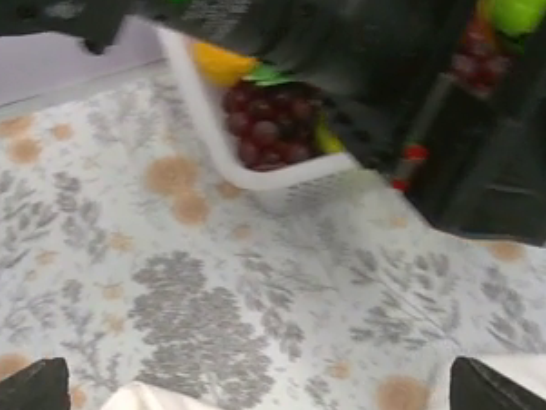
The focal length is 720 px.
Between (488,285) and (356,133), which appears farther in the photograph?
(488,285)

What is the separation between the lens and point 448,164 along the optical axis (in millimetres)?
275

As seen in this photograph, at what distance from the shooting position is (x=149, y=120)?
0.673 meters

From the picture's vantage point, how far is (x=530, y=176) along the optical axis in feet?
0.966

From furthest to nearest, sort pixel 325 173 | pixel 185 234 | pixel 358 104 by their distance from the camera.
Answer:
1. pixel 185 234
2. pixel 325 173
3. pixel 358 104

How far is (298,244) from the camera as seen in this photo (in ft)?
1.945

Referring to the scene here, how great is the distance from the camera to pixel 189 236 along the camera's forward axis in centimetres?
60.2

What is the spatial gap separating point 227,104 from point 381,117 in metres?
0.316

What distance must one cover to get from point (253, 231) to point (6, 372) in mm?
228

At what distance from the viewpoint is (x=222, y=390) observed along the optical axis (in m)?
0.526

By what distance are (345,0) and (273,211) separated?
0.342 meters

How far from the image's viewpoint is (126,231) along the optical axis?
60.7 centimetres

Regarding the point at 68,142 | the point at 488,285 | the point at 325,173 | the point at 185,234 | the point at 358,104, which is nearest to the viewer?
the point at 358,104

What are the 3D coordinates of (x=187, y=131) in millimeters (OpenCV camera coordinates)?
(-78, -66, 664)

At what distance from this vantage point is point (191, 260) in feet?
1.934

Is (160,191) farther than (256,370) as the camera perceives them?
Yes

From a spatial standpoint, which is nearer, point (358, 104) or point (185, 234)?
point (358, 104)

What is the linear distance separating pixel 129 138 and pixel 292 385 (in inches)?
11.03

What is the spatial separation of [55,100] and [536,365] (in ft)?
1.607

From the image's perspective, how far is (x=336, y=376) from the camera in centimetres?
52.8

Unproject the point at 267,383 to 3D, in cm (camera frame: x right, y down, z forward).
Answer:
(-0.4, 13.5, 52.8)

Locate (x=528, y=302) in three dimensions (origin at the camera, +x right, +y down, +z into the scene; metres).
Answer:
(0.200, 0.076, 0.556)

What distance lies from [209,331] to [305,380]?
85mm
